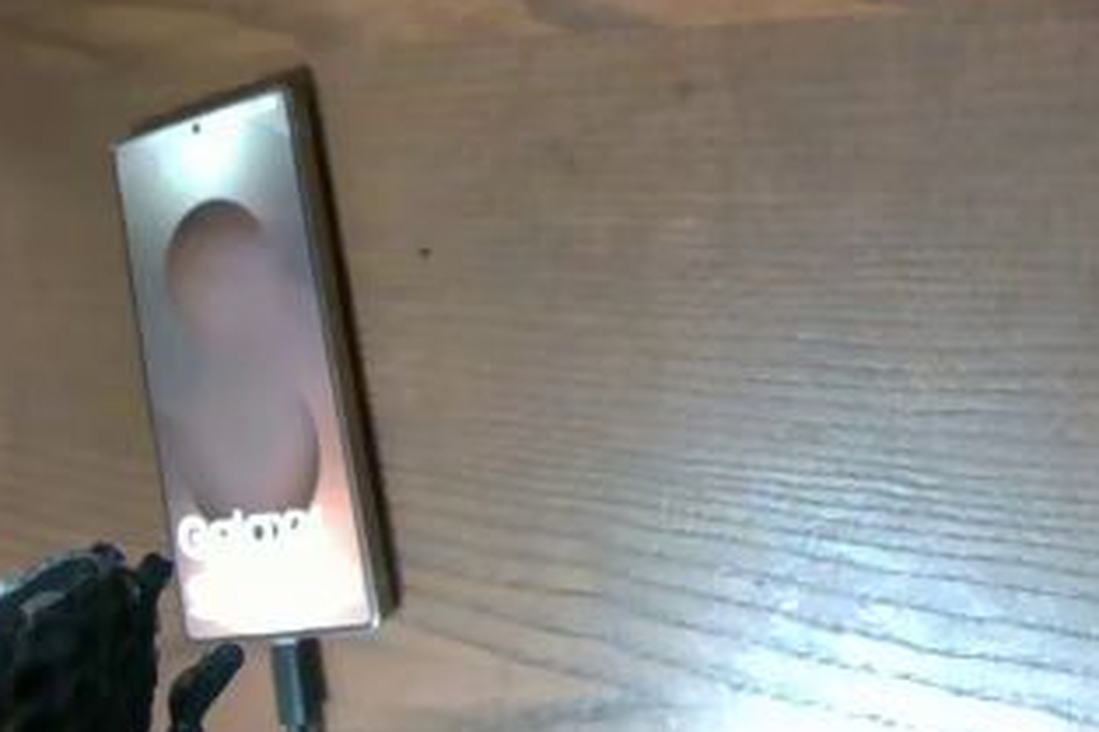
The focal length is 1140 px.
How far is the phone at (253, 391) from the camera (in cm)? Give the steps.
Physical span ~ 16.3 cm
Edges: (208, 102), (292, 635)
Apparent span = sqrt((292 - 208)**2 + (635 - 102)**2) = 540 px
Distance = focal length * physical span / apparent span = 1140 * 16.3 / 540 = 34.4 cm
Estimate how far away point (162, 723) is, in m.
0.362
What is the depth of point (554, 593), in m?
0.314
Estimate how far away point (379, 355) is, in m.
0.337
